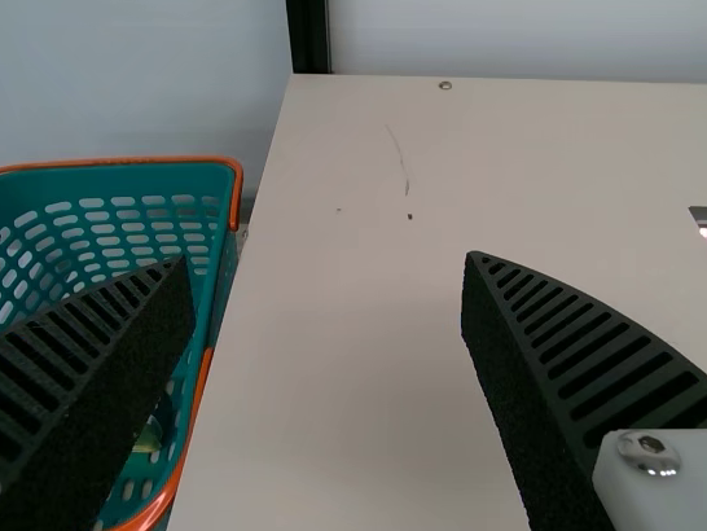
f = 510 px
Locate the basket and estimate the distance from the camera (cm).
<140, 206>, 56.7 cm
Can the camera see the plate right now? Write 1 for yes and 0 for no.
0
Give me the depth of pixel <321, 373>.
31.7 cm
